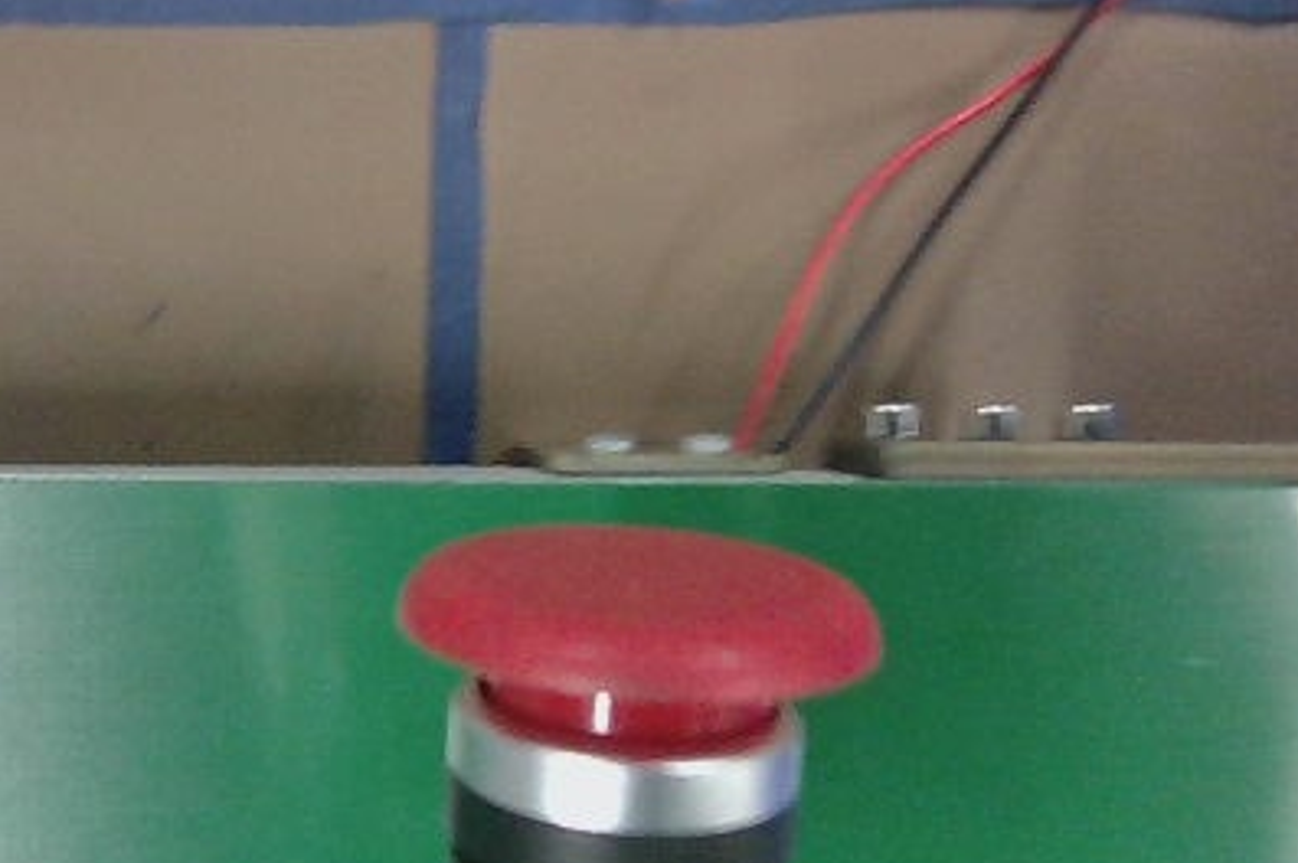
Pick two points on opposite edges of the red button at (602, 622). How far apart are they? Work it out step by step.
Actual span ≈ 4.4 cm
Opposite edges: (400, 614), (880, 634)
Span in pixels = √((880 - 400)² + (634 - 614)²) = 480 px
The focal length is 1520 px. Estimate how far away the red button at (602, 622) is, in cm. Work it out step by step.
Depth = focal length · actual span / span in pixels = 1520 · 4.4 / 480 = 13.9 cm
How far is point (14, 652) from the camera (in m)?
0.22
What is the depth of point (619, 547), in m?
0.15
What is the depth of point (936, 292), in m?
0.28
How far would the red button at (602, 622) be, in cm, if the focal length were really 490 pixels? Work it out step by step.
Depth = focal length · actual span / span in pixels = 490 · 4.4 / 480 = 4.5 cm
